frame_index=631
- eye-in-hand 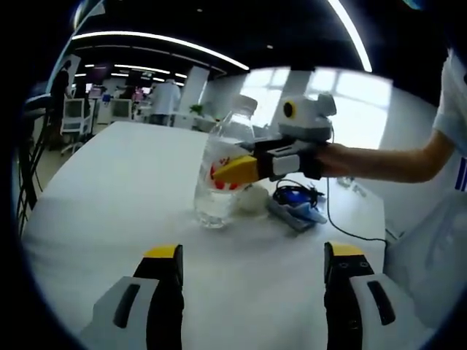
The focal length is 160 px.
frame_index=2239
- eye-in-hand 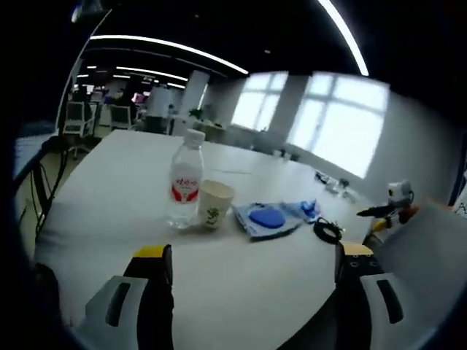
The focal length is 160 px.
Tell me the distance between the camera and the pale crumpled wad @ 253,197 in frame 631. about 0.8 feet
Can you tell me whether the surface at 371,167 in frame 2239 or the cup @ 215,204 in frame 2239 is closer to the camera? the cup @ 215,204 in frame 2239
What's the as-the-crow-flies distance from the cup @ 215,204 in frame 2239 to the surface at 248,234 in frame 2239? about 0.3 feet
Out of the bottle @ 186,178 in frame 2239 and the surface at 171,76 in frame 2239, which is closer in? the bottle @ 186,178 in frame 2239
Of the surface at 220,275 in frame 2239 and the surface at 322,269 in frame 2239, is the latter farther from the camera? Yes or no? yes
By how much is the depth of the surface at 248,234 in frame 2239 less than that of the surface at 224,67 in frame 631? 13.2 feet
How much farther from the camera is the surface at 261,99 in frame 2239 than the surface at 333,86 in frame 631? 4.6 feet
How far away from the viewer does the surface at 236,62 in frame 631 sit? about 11.4 feet
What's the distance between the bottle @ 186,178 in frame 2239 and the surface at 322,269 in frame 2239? about 1.1 feet
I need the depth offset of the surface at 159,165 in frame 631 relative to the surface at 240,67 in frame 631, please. about -12.4 feet
